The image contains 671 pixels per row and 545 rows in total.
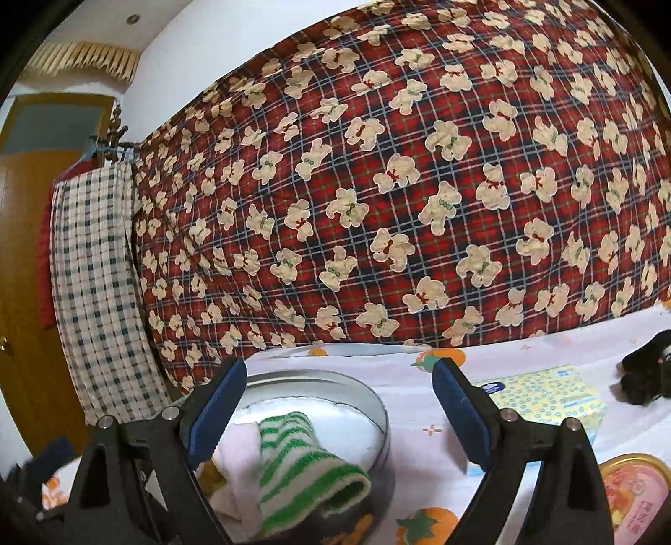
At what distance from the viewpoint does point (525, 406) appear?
0.512ft

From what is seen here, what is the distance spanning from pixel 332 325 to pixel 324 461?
14.83 inches

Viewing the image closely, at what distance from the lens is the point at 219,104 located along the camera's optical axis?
1.555 feet

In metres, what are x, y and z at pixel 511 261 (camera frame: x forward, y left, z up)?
(0.345, -0.277, 0.044)

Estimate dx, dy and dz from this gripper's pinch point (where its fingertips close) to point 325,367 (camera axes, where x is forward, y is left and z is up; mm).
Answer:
(344, 25, -112)

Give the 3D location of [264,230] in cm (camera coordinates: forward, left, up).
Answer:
(49.8, 14.9, 11.9)

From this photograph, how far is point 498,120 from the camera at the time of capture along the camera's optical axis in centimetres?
29.2

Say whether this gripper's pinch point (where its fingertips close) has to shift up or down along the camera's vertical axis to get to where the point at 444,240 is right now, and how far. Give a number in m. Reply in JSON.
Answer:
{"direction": "up", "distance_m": 0.114}

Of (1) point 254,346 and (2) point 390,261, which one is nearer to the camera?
(2) point 390,261

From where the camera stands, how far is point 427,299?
41.4cm

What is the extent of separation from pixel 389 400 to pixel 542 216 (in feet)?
1.214

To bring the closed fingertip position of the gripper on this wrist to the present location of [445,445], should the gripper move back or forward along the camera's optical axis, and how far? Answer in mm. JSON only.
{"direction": "forward", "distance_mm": 79}

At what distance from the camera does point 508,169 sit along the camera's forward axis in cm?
31.1

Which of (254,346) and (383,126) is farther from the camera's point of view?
(254,346)

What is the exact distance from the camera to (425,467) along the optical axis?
18.6 centimetres

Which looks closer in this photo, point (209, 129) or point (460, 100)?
point (460, 100)

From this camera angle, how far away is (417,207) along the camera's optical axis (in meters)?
0.382

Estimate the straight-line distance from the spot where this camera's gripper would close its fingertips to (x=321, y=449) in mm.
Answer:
74

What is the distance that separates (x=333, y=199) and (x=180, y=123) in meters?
0.628

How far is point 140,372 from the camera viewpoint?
0.679 m

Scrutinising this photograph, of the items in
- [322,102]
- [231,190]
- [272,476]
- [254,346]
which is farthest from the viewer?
[254,346]

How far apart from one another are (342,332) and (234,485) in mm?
364

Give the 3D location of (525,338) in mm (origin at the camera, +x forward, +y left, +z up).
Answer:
(374, -342, -89)

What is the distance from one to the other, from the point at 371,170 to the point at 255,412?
0.412 meters

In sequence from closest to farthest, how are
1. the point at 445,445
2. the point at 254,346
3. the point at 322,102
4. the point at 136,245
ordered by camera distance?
the point at 445,445, the point at 322,102, the point at 254,346, the point at 136,245

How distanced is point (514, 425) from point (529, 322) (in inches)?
16.43

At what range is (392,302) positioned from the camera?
43.9 cm
